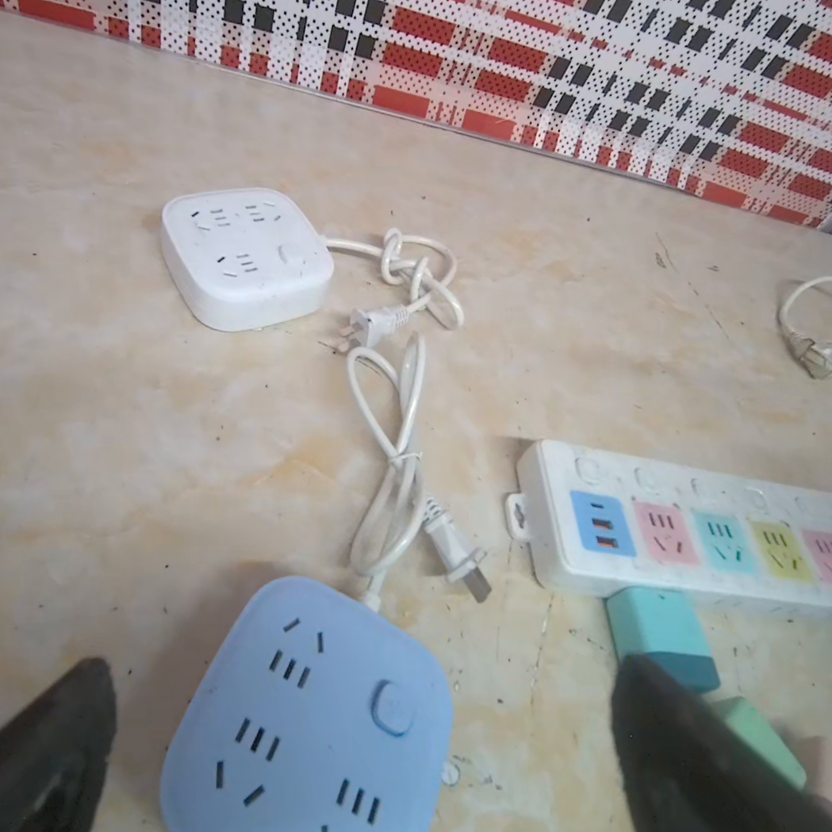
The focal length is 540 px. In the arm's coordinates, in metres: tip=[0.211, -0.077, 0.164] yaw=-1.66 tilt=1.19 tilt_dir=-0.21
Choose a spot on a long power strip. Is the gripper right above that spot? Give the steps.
Long power strip: at (623, 521)
Spot straight below the gripper: (258, 778)
Error right in the image ≈ 0.193 m
Error up in the image ≈ 0.119 m
Image right, in the arm's axes = (cos(yaw), sin(yaw)) = (cos(-1.66), sin(-1.66)) = (-0.089, -0.996)
Image up, in the arm's axes = (-sin(yaw), cos(yaw)) = (0.996, -0.089)
Move = error right × image right + error up × image up = 0.193 × (-0.089, -0.996) + 0.119 × (0.996, -0.089) = (0.101, -0.203) m
Goal = tip + move = (0.211, -0.077) + (0.101, -0.203) = (0.312, -0.280) m
Distance to move = √(0.101² + (-0.203)²) = 0.227 m
Lined up (within 0.02 m)? 0.227 ≥ 0.02, so no
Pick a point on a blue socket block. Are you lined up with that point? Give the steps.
Blue socket block: at (655, 626)
Spot straight below the gripper: (258, 778)
Error right in the image ≈ 0.196 m
Error up in the image ≈ 0.066 m
Image right, in the arm's axes = (cos(yaw), sin(yaw)) = (cos(-1.66), sin(-1.66)) = (-0.089, -0.996)
Image up, in the arm's axes = (-sin(yaw), cos(yaw)) = (0.996, -0.089)
Move = error right × image right + error up × image up = 0.196 × (-0.089, -0.996) + 0.066 × (0.996, -0.089) = (0.048, -0.201) m
Goal = tip + move = (0.211, -0.077) + (0.048, -0.201) = (0.259, -0.278) m
Distance to move = √(0.048² + (-0.201)²) = 0.207 m
Lined up (within 0.02 m)? 0.207 ≥ 0.02, so no
